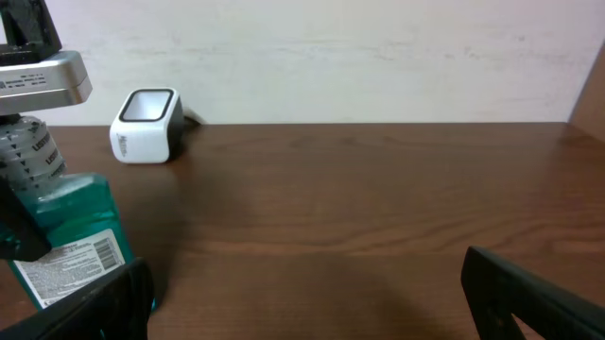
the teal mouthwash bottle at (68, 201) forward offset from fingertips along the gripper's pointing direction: 8.6 centimetres
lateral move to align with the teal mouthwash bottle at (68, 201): left 14.0 centimetres
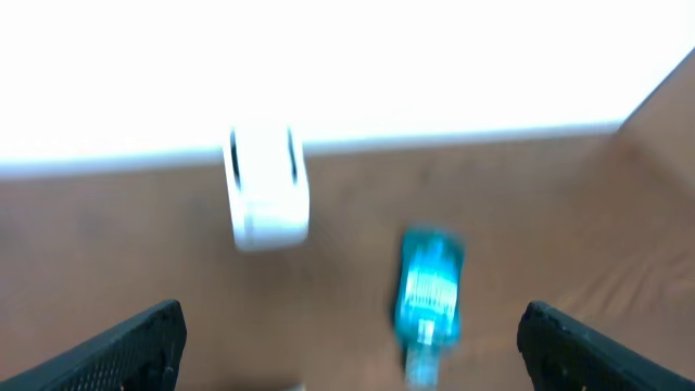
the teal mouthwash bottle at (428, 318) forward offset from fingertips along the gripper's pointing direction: 20.3 centimetres
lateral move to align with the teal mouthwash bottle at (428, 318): right 8.2 centimetres
